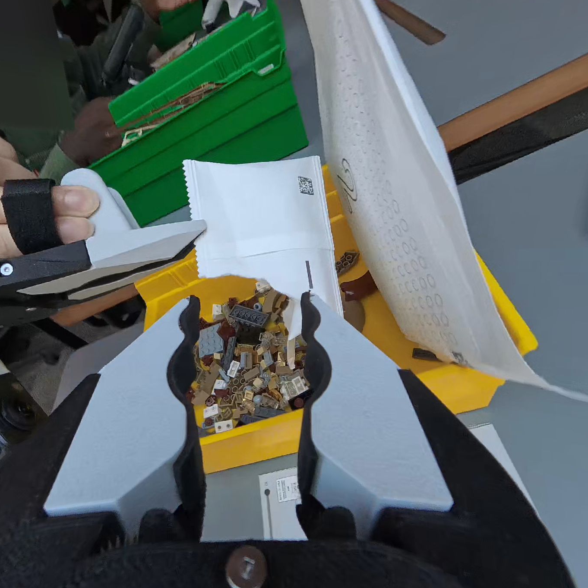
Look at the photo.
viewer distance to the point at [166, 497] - 0.064 m.
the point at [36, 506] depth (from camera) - 0.053 m.
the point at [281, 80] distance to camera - 0.369 m.
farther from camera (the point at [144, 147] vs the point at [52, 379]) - The point at [52, 379].
